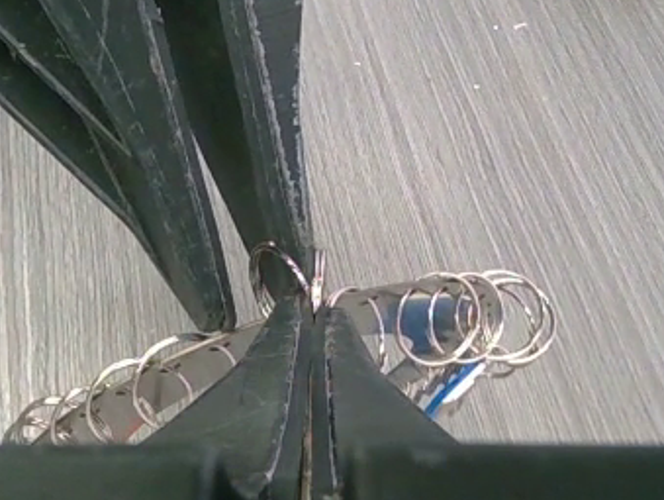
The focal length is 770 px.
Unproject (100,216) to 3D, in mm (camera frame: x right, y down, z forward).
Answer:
(-111, -16, 368)

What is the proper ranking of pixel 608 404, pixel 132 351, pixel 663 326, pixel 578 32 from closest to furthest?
pixel 132 351 < pixel 608 404 < pixel 663 326 < pixel 578 32

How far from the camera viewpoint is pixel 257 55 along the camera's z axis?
0.445 ft

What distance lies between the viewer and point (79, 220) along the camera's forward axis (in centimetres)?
36.5

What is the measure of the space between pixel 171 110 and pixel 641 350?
323 millimetres

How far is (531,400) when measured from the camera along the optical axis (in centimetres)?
36.1

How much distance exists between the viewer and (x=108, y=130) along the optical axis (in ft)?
0.47

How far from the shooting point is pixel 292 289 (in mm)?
153

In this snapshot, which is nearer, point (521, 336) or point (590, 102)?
point (521, 336)

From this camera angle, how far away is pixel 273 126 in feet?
0.47

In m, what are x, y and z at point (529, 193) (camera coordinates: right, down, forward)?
(0.109, -0.031, 0.423)

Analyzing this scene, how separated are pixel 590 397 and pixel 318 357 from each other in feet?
0.95

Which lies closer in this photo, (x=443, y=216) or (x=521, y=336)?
(x=521, y=336)

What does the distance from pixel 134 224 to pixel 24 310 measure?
0.20 meters

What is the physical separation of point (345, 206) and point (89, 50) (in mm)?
280

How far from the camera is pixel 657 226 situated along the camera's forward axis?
428 millimetres

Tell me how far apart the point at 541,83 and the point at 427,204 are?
0.12 meters

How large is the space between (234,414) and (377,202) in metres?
0.32

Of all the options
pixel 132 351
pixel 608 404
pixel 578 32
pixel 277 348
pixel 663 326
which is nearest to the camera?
pixel 277 348

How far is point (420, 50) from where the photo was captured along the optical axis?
0.46 meters

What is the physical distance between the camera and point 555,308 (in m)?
0.39

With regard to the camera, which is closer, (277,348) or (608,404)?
(277,348)

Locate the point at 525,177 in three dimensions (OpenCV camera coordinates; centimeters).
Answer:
(10.8, -4.1, 42.8)
